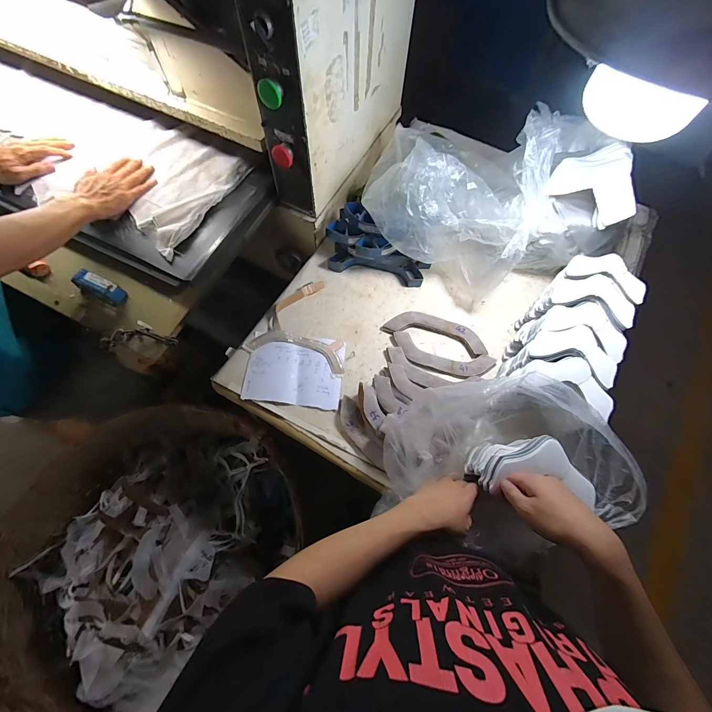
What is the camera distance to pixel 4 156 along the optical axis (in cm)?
67.3

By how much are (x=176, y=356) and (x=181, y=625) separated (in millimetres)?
1034

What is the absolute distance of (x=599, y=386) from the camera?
56.7cm

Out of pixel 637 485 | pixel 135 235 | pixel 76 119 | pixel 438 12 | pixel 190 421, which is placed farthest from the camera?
pixel 438 12

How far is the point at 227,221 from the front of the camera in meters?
0.685

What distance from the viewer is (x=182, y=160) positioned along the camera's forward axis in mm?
733

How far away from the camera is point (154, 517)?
2.644 ft

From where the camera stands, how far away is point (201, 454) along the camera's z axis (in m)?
1.043

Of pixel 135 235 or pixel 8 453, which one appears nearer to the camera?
pixel 135 235

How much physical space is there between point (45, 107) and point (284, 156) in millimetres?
684

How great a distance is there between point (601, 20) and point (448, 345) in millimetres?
527

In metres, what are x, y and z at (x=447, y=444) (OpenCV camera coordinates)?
(0.168, 0.163, 0.609)

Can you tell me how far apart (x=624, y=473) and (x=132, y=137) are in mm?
1158

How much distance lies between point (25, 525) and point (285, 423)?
83.3 cm

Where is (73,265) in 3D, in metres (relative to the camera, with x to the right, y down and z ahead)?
(-0.574, -0.184, 0.672)

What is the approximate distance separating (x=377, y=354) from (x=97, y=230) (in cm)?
62.9

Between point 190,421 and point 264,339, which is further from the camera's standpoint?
point 190,421

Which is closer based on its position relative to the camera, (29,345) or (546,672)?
(546,672)

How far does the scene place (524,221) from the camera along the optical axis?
0.661 meters

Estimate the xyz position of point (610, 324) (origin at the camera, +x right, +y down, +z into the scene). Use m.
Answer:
(0.489, -0.060, 0.635)

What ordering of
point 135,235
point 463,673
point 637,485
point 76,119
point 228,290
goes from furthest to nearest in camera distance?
1. point 228,290
2. point 76,119
3. point 135,235
4. point 637,485
5. point 463,673

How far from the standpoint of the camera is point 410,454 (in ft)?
1.879

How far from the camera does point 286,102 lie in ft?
1.790
